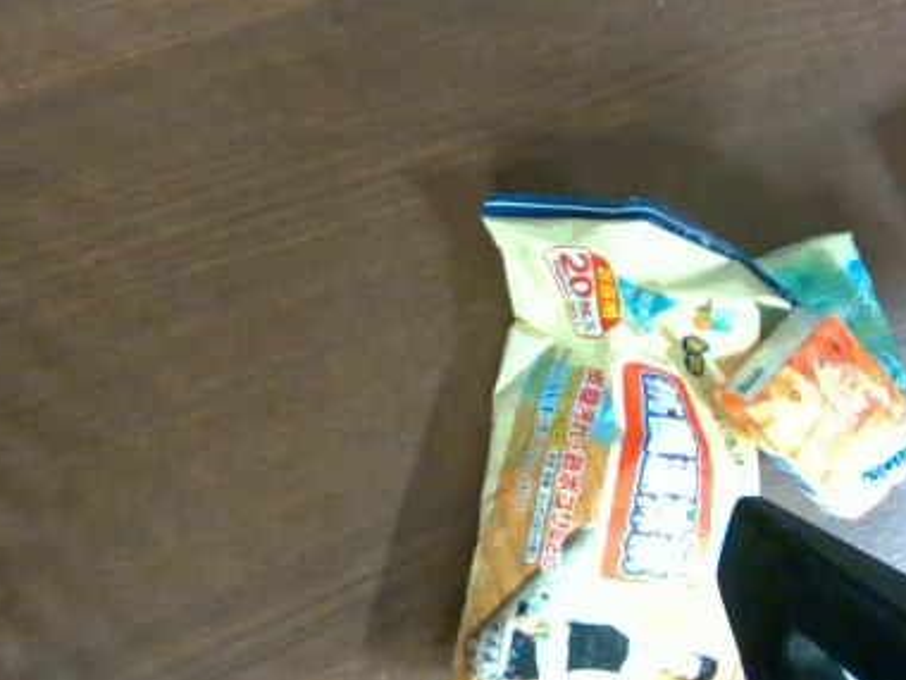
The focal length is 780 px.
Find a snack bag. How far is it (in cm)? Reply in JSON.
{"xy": [621, 464], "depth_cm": 29.4}
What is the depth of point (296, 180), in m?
0.35
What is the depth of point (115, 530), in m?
0.33
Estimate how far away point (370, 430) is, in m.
0.34
